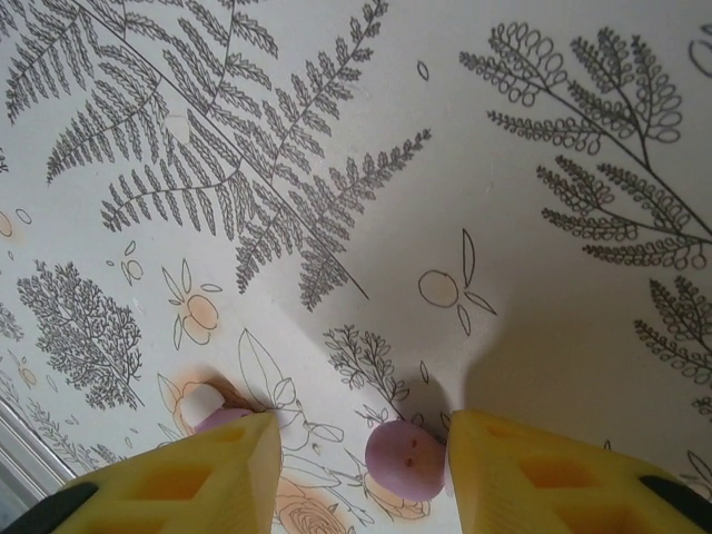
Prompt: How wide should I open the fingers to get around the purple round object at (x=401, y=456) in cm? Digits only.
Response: 1.9

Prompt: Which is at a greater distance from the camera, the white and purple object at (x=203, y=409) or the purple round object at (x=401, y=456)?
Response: white and purple object

